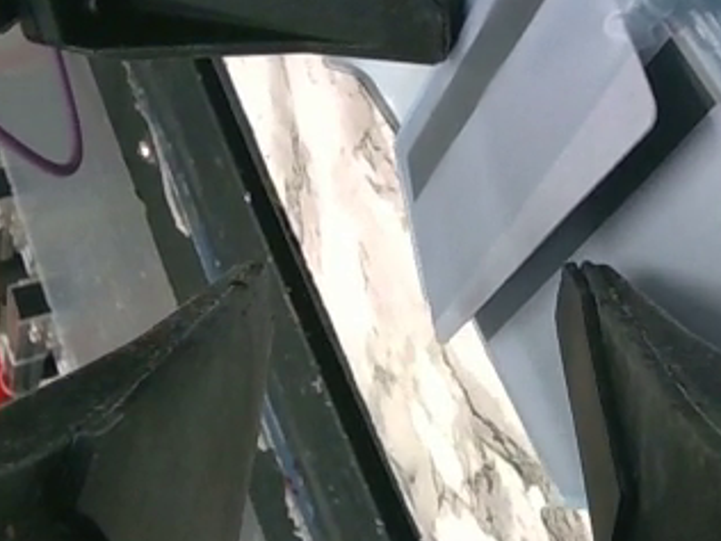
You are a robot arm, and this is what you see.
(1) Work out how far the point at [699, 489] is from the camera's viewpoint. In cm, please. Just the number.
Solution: 6.9
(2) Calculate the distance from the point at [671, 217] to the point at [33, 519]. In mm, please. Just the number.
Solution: 102
